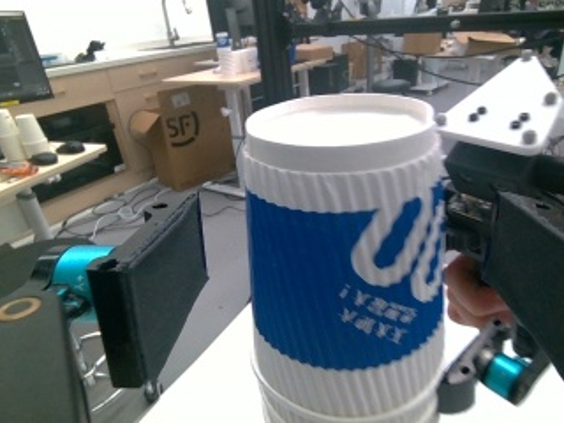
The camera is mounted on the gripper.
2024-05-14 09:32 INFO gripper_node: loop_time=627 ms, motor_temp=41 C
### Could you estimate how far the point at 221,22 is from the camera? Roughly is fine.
Depth: 255 cm.

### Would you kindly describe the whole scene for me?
A blue-and-white ridged paper cup stands on a white surface in the foreground, with dark gripper parts on either side. Behind it is a cluttered indoor workspace with a grey floor, wooden cabinets, tables, loose cables and a cardboard box marked SF. Part of a monitor is visible at the left edge.

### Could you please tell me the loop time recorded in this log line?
The recorded loop time is 627 ms.

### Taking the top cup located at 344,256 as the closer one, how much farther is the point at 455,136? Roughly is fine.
Looks like 8 cm.

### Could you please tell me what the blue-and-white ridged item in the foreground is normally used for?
It is a paper cup, which is normally used for holding drinks.

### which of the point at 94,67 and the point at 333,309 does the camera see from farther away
The point at 94,67 lies farther out.

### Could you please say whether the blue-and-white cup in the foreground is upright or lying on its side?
The cup is upright.

